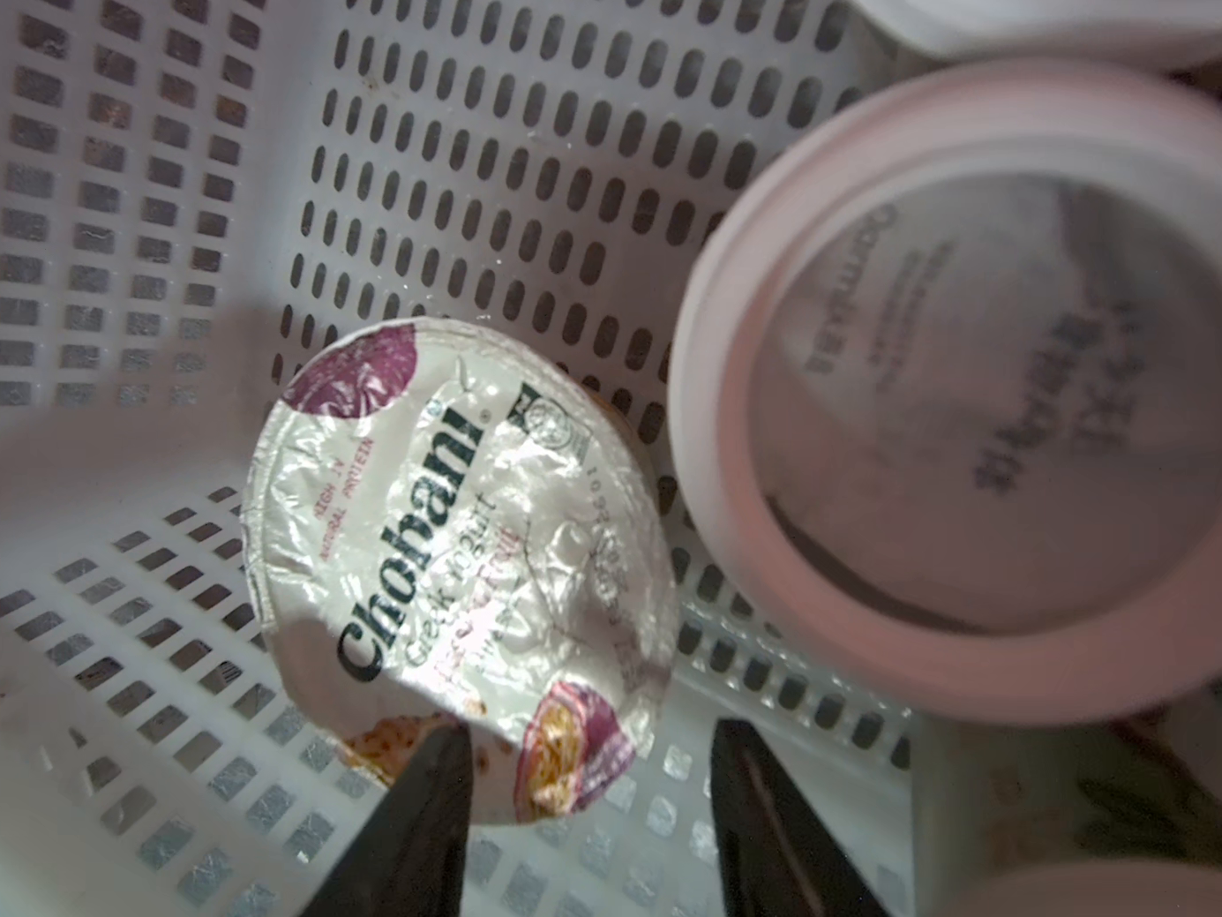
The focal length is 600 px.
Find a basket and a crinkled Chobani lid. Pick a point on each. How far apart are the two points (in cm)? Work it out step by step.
Basket: pixel (22, 545), depth ~ 15.5 cm
Crinkled Chobani lid: pixel (461, 537), depth ~ 11.6 cm
Gap across the image ~ 12.3 cm
Depth gap = 15.5 - 11.6 = 3.9 cm
Distance = sqrt(gap across the image**2 + depth gap**2) = sqrt(12.3**2 + 3.9**2) = 12.9 cm
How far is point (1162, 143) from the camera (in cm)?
5.6
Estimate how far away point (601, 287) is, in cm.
15.9
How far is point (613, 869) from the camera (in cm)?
12.7
